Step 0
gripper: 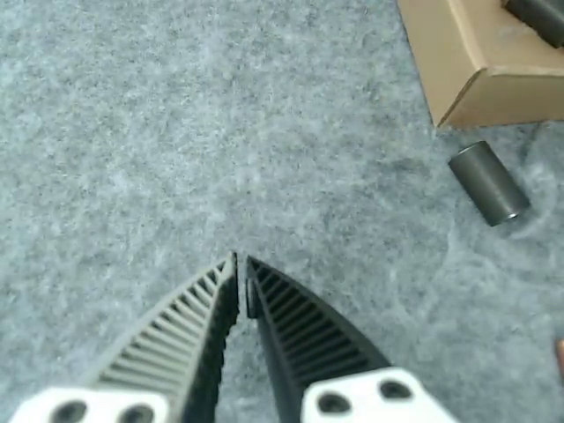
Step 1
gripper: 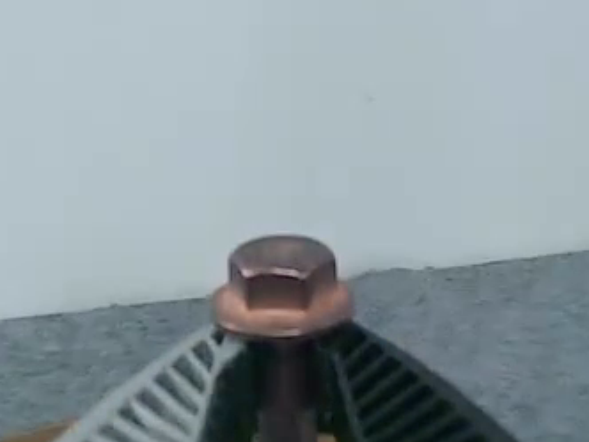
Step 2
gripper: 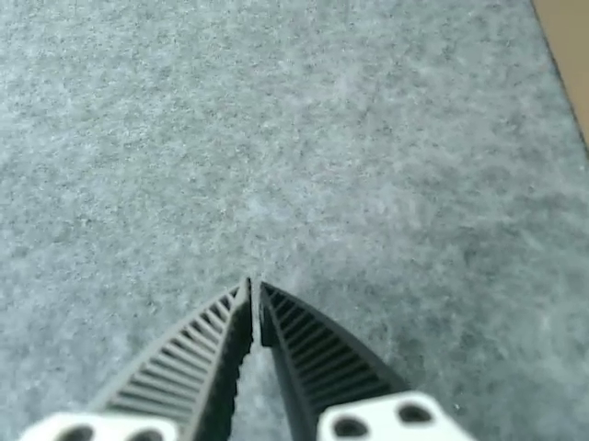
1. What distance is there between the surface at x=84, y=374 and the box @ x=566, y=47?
248 millimeters
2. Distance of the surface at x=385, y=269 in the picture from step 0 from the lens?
153 millimeters
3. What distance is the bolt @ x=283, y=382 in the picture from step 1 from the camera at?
118 millimeters
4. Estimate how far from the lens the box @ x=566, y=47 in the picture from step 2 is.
184 millimeters
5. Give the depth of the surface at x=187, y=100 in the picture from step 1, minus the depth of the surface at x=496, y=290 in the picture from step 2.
297 millimeters
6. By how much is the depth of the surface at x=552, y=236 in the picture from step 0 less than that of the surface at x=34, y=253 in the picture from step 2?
34 millimeters
